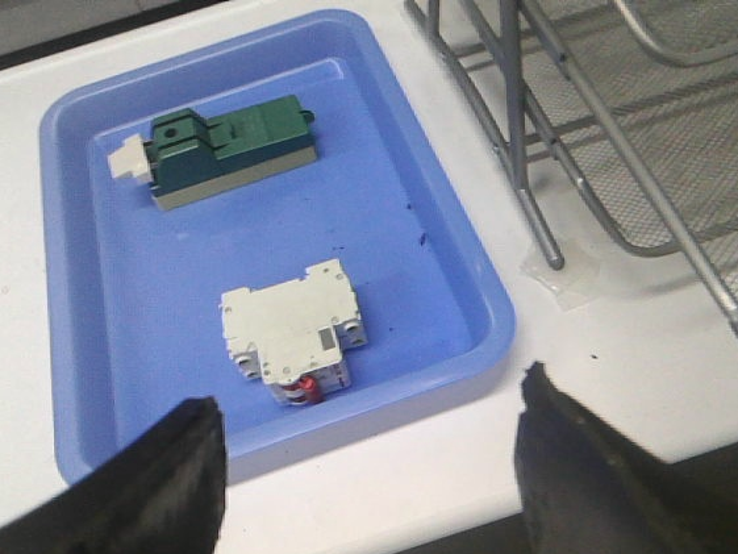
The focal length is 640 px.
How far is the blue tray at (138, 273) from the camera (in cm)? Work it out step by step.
Physical size ≈ 26.0 cm
Edge pixels: (49, 307), (447, 180)
Apparent size = √((447 − 49)² + (307 − 180)²) = 418 px
Depth = focal length × physical size ÷ apparent size = 640 × 26.0 ÷ 418 = 39.8 cm
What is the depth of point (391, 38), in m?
0.529
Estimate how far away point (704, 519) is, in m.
0.072
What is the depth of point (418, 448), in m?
0.351
